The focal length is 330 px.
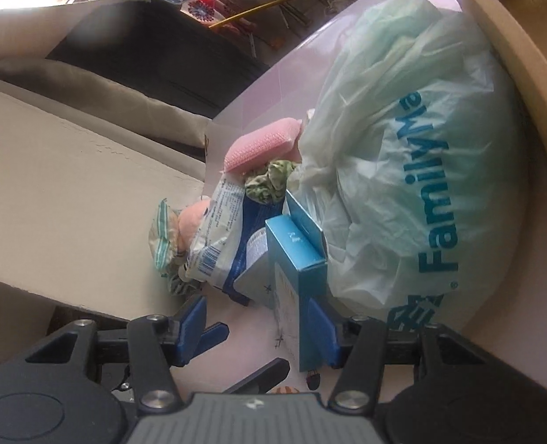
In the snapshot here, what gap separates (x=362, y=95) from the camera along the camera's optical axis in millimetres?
193

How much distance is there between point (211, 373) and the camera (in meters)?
0.39

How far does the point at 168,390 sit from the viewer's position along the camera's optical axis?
2.30 inches

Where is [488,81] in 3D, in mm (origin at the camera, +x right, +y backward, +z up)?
(129, -153, 83)

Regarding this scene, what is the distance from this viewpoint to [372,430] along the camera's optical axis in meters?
0.05

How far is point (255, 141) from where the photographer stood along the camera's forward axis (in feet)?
1.20

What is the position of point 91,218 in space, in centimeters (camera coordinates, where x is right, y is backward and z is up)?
(-28.9, -46.9, 0.7)

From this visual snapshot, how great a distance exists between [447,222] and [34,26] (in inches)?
26.07

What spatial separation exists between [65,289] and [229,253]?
274mm

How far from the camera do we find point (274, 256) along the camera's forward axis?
0.25 metres

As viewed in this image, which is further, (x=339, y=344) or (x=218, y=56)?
(x=218, y=56)

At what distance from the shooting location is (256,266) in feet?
1.00

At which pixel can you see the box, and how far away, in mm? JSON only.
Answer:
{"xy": [297, 261], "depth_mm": 209}

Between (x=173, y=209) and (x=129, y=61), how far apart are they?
0.38 m

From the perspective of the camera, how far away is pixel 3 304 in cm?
63.9

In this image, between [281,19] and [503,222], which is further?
[281,19]

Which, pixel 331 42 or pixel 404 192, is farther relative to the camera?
pixel 331 42

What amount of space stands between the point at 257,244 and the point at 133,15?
719 millimetres
